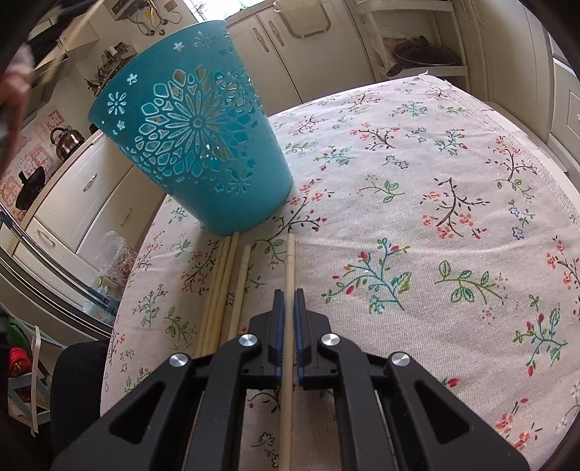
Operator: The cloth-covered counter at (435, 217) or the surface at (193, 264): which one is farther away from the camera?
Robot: the surface at (193, 264)
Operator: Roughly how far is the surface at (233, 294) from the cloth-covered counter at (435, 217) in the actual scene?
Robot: 14.7 centimetres
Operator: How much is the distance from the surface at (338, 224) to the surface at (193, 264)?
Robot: 13.4 centimetres
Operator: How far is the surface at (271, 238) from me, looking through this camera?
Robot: 17.2 centimetres
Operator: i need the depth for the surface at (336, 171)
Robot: 18.8 centimetres
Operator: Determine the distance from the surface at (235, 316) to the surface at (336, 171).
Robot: 14.5 centimetres
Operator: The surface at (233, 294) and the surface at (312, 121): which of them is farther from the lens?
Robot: the surface at (312, 121)
